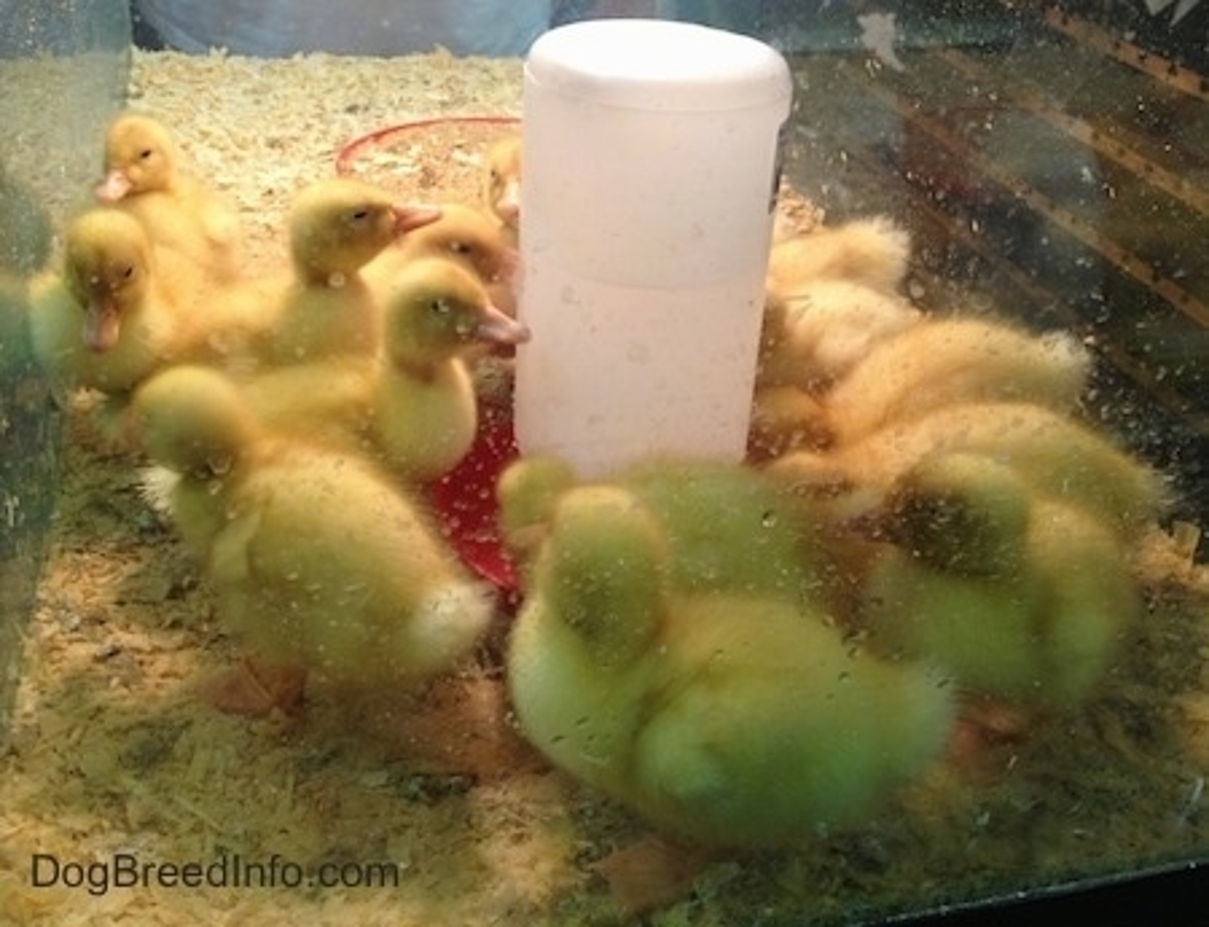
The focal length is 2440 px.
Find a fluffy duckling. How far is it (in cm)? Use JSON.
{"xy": [707, 691], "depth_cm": 75.7}
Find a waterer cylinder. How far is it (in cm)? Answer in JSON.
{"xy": [646, 240], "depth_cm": 91.4}
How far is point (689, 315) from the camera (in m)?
0.926
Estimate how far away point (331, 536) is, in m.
0.801
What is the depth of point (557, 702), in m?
0.777
